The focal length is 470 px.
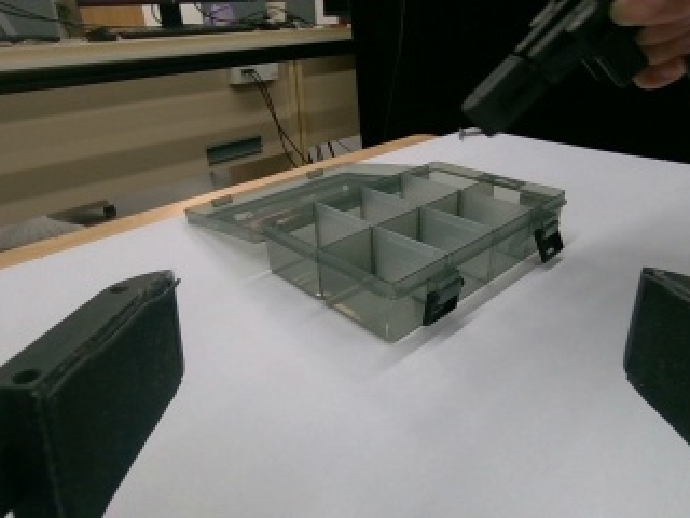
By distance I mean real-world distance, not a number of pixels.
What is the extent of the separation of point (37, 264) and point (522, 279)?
0.43 metres

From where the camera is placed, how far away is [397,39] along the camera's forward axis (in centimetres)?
162.7

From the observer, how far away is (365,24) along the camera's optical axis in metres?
1.76

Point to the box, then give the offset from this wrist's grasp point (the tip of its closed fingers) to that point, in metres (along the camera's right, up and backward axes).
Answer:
(402, 244), offset (0.030, 0.017, -0.230)

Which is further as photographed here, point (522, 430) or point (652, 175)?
point (652, 175)

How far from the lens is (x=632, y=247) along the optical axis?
384mm

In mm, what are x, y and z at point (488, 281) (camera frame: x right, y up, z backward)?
(107, -17, -346)

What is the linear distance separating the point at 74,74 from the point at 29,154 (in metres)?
0.36

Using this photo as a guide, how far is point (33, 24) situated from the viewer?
196.4 centimetres

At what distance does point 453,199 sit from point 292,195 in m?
0.19

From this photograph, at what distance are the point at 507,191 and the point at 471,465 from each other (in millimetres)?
276

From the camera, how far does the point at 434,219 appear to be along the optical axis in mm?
390

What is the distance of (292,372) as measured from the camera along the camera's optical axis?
295 mm

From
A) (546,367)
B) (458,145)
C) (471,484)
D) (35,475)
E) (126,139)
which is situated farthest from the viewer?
(126,139)

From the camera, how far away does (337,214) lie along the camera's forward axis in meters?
0.41

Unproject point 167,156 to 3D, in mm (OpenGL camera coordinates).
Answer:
(-633, 365, -1665)

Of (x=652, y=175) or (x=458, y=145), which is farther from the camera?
(x=458, y=145)

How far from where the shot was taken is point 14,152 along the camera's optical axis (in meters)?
1.39
